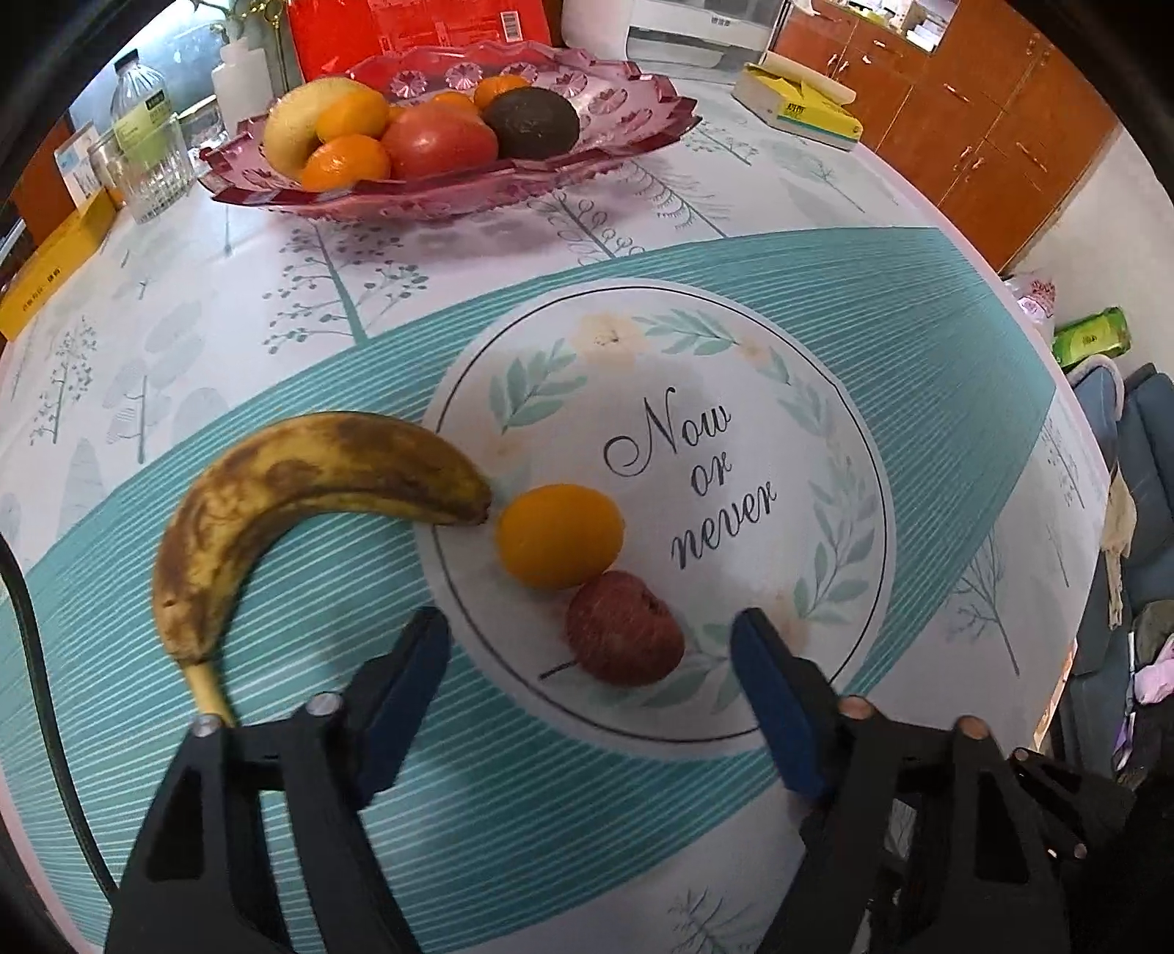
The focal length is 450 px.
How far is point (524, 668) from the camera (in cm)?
13.5
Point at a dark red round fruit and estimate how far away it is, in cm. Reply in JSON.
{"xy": [625, 637], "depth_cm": 11.4}
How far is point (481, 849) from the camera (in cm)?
11.0
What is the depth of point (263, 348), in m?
0.163
